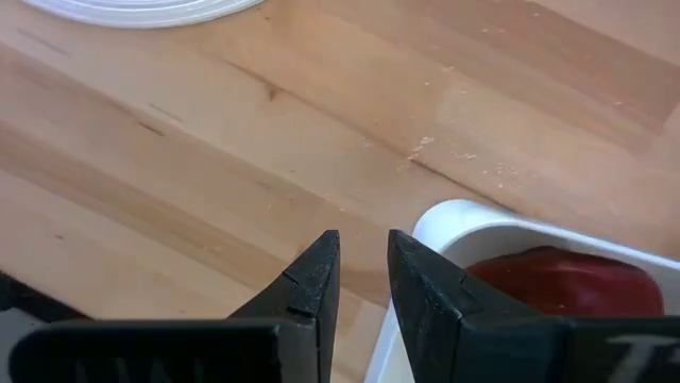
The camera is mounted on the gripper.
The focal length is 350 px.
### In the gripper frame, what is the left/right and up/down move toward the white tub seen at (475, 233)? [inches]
right: 2.4; down: 1.1

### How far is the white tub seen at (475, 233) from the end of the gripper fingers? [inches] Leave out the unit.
3.7

